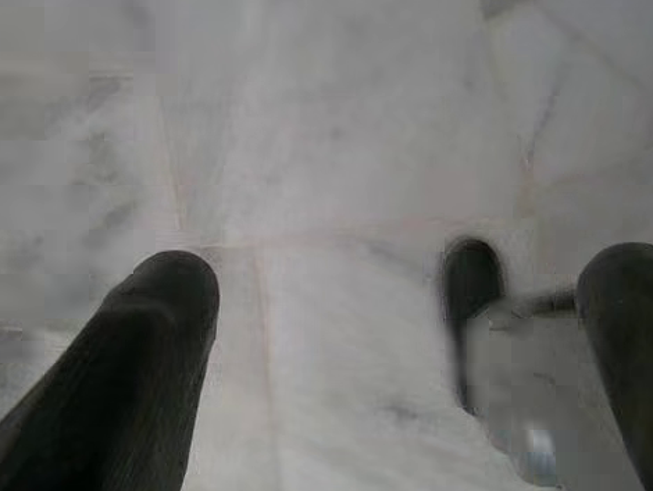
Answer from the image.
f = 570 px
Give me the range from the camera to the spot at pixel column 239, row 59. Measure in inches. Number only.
25.1

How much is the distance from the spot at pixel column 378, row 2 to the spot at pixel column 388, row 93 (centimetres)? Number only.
10.1

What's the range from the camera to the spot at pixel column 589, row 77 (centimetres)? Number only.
59.3

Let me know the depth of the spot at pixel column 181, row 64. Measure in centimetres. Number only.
64.5

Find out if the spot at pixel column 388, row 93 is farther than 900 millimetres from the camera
No.

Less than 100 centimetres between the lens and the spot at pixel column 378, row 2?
Yes.

